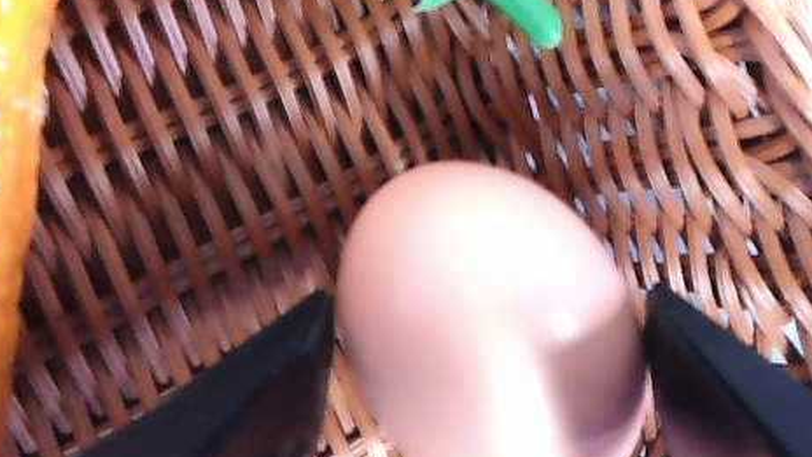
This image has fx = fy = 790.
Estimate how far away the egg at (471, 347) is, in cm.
11.1
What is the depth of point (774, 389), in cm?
9.1
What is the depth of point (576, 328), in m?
0.105
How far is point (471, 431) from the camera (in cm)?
10.3
